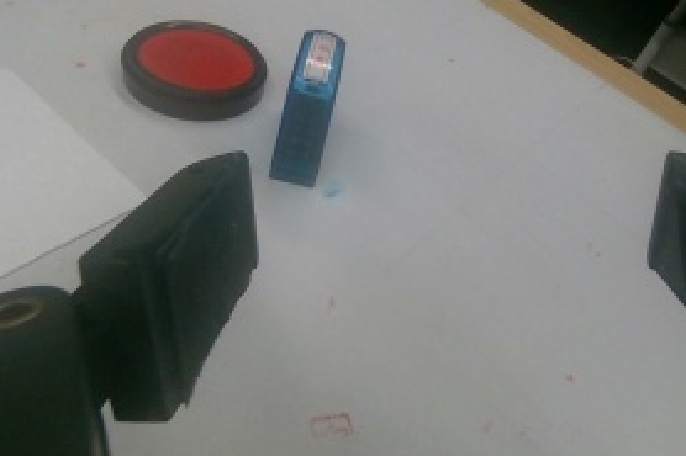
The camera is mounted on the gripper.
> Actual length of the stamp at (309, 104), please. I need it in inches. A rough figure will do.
roughly 3 in
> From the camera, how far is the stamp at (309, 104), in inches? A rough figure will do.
roughly 9 in
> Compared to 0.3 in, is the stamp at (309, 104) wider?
yes
